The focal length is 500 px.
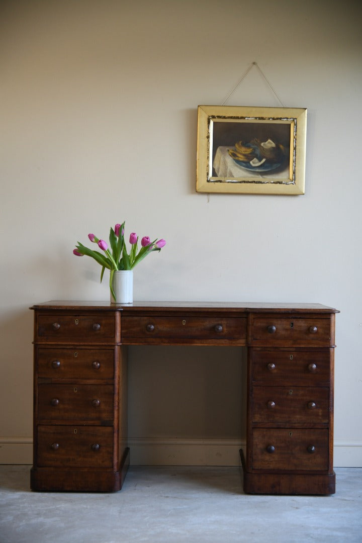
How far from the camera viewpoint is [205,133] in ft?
10.2

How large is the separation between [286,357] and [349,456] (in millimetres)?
967

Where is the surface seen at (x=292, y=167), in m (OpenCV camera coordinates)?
(0.70, -0.65, 3.12)

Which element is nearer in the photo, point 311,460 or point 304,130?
point 311,460

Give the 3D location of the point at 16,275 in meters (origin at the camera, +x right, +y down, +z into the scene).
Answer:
(-1.04, 0.02, 3.15)

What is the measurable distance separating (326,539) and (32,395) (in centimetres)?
189

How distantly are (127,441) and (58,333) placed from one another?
0.91 metres

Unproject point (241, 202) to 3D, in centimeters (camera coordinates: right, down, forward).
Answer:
(38, -44, 315)

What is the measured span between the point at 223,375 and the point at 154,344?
2.27 ft

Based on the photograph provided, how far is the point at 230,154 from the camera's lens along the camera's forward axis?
3127 millimetres

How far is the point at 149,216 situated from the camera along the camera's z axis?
3143 millimetres

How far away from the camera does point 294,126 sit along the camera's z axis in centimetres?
311

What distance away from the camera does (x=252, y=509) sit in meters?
2.46

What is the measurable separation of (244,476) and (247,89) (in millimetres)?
2305

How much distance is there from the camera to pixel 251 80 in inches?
124

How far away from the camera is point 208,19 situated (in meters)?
3.15

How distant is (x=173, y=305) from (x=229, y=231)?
0.68 m

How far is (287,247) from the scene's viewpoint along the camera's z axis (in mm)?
3158

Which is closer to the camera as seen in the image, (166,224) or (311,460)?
(311,460)

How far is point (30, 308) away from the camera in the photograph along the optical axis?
8.62ft
